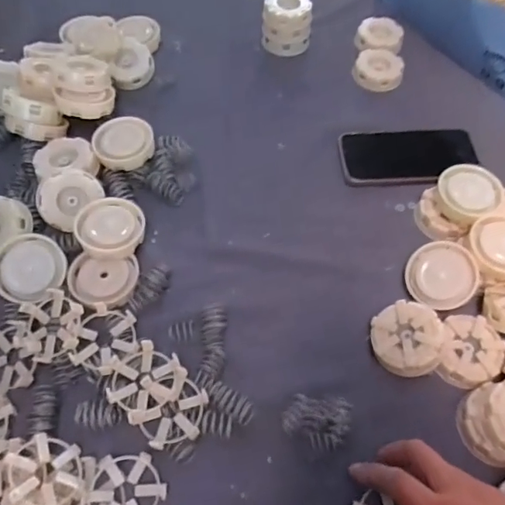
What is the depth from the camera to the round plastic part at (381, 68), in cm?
68.1
